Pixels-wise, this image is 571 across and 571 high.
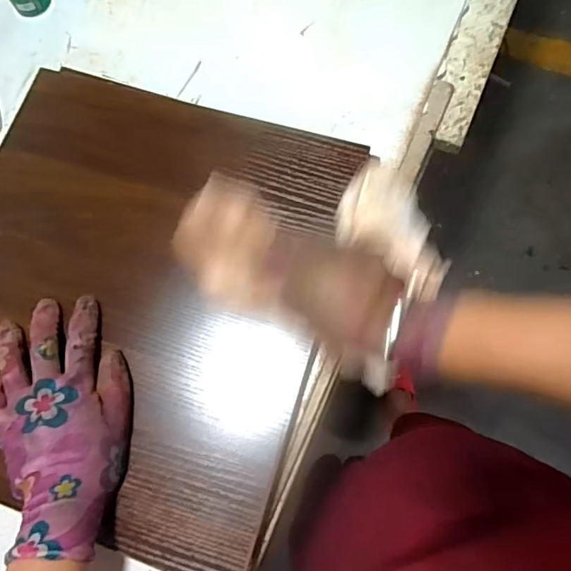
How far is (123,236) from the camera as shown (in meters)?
0.45

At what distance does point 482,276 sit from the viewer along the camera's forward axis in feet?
4.52

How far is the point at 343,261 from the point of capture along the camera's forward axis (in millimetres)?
348

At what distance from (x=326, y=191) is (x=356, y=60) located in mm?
168

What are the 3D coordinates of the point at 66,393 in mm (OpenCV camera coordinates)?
(-168, 82, 382)

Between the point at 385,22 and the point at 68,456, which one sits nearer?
the point at 68,456

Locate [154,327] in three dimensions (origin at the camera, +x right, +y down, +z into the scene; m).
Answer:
(-0.115, 0.036, 0.434)

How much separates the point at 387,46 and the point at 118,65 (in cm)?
28.7

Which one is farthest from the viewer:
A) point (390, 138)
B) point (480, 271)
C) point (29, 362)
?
point (480, 271)

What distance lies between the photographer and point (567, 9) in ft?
5.67

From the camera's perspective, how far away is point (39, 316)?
0.41m

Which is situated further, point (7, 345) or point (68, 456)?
point (7, 345)

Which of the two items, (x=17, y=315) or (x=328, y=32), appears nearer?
(x=17, y=315)

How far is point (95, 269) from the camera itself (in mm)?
439

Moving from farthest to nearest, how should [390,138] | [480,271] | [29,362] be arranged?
[480,271]
[390,138]
[29,362]

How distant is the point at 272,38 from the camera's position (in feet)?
1.67

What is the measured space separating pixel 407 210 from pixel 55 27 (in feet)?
1.43

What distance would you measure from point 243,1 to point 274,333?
36.7cm

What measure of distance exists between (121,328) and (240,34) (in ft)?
1.08

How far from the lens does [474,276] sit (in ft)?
4.51

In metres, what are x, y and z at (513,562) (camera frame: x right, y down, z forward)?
(0.111, 0.135, 0.255)

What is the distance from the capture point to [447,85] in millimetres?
490

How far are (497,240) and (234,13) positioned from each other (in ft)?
3.70
